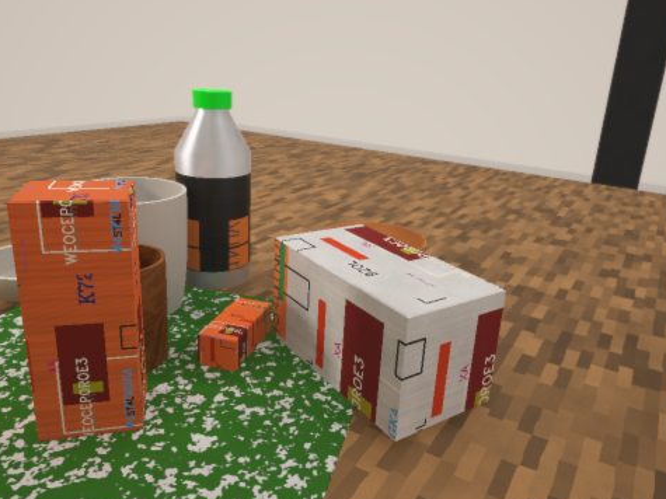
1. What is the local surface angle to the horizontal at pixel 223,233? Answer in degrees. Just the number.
90
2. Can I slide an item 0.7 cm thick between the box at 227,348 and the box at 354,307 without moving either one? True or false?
false
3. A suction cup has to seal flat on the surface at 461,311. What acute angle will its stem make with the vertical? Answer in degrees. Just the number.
90
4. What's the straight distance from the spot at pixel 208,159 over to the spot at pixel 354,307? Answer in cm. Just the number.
18.9
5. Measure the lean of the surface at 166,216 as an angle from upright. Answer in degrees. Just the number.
0
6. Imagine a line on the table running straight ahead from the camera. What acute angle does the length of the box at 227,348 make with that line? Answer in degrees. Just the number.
15
